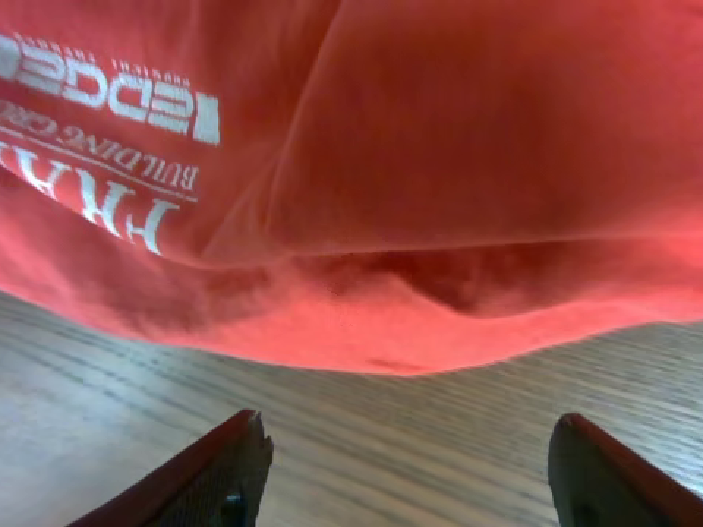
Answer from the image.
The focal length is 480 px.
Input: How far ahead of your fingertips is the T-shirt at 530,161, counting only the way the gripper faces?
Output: 0.029 m
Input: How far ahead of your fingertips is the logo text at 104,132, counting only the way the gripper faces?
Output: 0.086 m
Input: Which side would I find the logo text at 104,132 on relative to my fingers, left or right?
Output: left
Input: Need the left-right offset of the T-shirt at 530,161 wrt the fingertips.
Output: right: 0.026 m
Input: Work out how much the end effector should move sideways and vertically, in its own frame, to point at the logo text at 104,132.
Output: left: 0.100 m, up: 0.046 m
